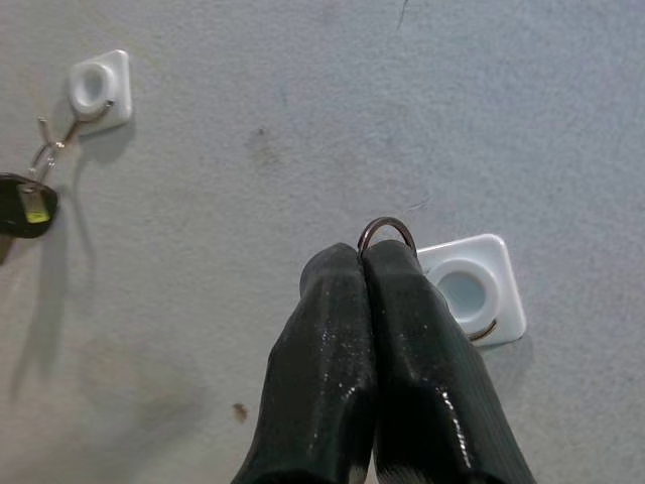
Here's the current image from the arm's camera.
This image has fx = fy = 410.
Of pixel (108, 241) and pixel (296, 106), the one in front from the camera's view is pixel (296, 106).
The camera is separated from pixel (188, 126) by 22 centimetres.
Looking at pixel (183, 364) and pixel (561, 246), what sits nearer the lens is pixel (561, 246).
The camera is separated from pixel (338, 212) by 19 centimetres.
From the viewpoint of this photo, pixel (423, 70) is 18 centimetres away.
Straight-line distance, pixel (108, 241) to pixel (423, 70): 20 centimetres.
